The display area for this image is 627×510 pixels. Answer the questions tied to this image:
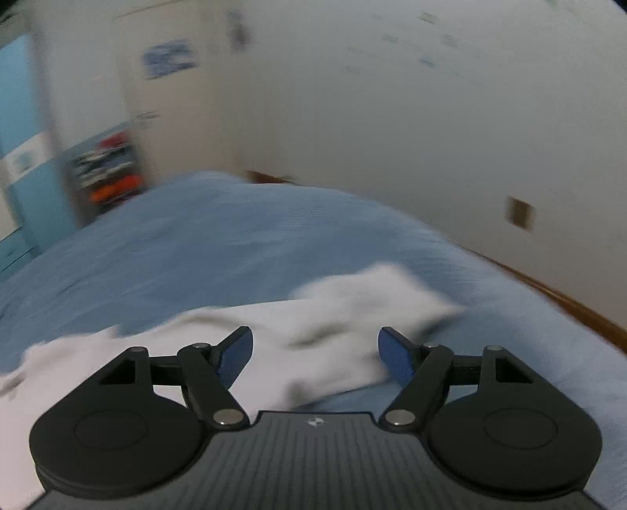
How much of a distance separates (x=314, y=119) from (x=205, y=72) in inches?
76.34

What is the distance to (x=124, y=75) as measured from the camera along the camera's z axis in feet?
6.88

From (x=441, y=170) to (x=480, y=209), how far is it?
0.27m

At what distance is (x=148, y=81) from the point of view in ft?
7.55

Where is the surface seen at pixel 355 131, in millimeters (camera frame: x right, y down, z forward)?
(242, -855, 1626)

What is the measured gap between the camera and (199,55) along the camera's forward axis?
2512mm

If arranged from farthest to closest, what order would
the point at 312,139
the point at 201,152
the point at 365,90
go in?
the point at 201,152 > the point at 312,139 > the point at 365,90

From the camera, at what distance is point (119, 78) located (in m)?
2.08

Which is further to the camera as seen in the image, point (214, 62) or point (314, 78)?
point (214, 62)

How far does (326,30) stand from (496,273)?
1.78m

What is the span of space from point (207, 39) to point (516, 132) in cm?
337.0

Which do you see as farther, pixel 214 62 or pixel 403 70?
pixel 214 62

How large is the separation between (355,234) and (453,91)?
1.08 m

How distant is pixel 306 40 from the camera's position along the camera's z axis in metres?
1.49

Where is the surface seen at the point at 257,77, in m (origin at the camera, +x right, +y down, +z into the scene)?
(-0.501, -1.691, 2.115)

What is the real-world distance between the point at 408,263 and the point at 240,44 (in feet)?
9.14

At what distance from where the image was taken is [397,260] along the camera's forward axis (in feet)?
1.08

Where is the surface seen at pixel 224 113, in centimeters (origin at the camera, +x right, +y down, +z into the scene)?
(-105.7, -185.9, 298.0)

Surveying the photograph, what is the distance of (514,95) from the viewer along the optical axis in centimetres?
77.4

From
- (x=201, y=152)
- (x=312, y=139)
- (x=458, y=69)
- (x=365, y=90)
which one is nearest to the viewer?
(x=458, y=69)

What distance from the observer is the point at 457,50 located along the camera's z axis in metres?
0.84

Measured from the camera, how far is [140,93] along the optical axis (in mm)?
2319
